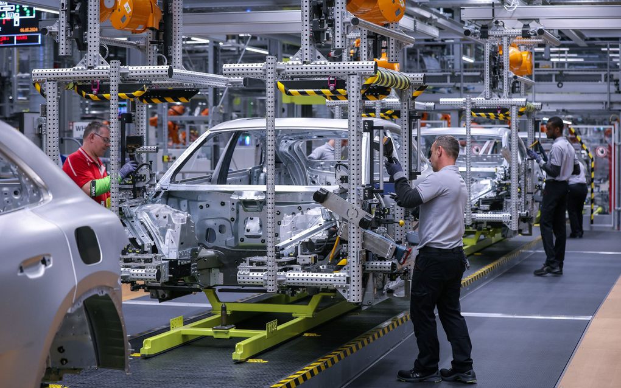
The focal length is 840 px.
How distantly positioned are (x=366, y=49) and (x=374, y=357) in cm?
271

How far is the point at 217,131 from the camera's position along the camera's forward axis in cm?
780

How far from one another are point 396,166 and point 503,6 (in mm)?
7360

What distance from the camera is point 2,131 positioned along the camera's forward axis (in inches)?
132

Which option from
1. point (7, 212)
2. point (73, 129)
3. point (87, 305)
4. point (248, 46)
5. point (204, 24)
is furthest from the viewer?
point (248, 46)

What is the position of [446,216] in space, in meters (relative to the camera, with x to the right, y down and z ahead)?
(0.96, 0.16, 5.91)

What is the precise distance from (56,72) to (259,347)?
2642mm

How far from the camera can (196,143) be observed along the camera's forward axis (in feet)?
25.8

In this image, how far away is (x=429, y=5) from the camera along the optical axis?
1349cm

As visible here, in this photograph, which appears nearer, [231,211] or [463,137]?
[231,211]

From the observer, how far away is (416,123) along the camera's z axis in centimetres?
784

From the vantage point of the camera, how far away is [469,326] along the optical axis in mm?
8227

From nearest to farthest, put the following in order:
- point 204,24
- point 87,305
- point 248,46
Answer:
point 87,305
point 204,24
point 248,46

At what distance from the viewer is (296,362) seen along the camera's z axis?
624cm

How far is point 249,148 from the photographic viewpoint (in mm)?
15406

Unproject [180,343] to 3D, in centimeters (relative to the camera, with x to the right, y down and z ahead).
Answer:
(-107, 124, 693)

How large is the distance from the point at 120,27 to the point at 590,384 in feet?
15.2

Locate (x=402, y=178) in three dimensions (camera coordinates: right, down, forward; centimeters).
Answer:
(66, -11, 609)

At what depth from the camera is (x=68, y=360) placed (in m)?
3.74

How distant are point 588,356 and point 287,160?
3258mm

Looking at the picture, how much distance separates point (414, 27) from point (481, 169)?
8.38 ft

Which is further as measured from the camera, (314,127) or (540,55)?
(540,55)

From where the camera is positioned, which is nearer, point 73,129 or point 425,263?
point 425,263
